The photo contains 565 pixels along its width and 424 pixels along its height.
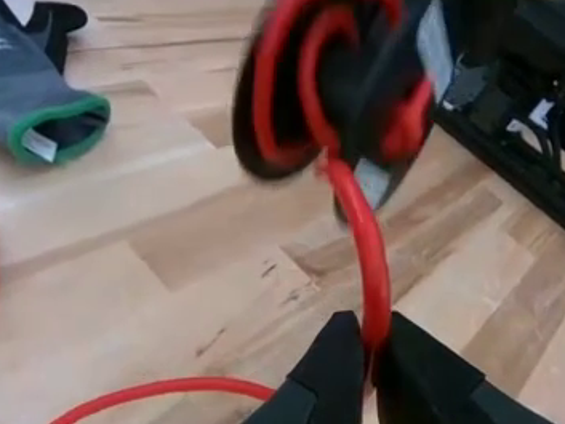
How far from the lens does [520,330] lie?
1.199 ft

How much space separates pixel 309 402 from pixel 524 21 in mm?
492

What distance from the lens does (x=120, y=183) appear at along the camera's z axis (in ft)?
1.066

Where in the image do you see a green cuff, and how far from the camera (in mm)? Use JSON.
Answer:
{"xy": [24, 125], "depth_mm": 284}

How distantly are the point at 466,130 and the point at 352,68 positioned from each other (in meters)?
0.446

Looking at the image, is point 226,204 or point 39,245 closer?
point 39,245

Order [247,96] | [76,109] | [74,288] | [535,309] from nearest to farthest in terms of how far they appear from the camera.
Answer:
[247,96], [74,288], [76,109], [535,309]

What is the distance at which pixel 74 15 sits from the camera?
1.331 feet

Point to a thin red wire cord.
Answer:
[362,258]

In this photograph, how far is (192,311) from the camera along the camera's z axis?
0.904 feet

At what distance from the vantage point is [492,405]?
62 mm

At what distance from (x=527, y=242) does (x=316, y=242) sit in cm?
22.7

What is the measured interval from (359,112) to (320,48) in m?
0.022

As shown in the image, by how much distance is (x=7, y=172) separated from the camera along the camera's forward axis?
299 mm

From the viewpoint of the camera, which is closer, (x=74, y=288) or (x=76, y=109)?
(x=74, y=288)

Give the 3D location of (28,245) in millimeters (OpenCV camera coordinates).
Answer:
(-129, 17, 268)

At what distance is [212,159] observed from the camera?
376 millimetres

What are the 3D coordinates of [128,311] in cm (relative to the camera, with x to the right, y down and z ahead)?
(-7.7, 5.0, 26.2)

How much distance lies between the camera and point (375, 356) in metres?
0.086
